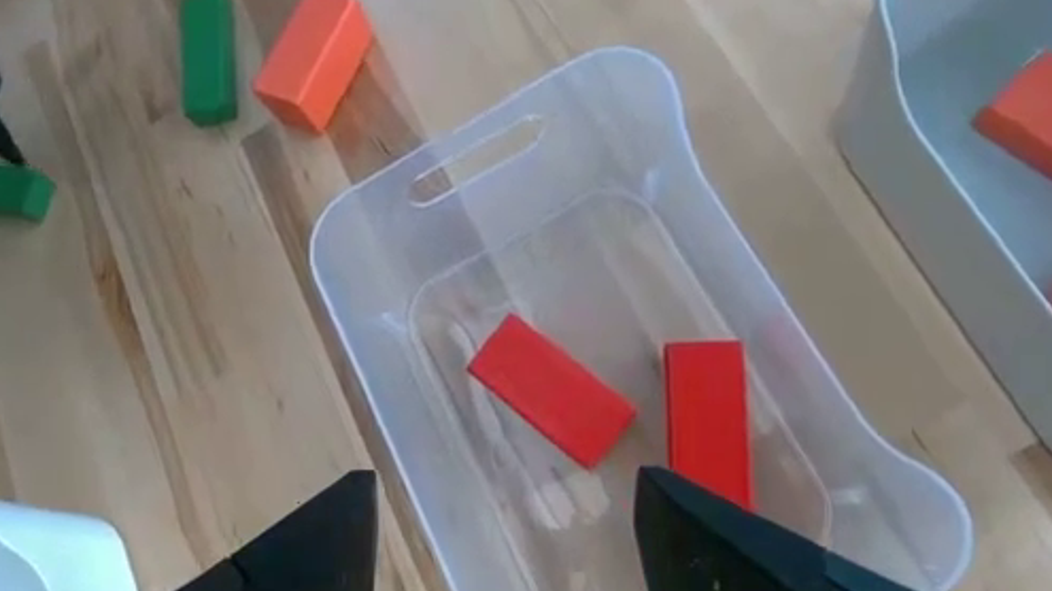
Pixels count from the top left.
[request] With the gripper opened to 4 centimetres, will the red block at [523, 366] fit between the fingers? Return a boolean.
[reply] True
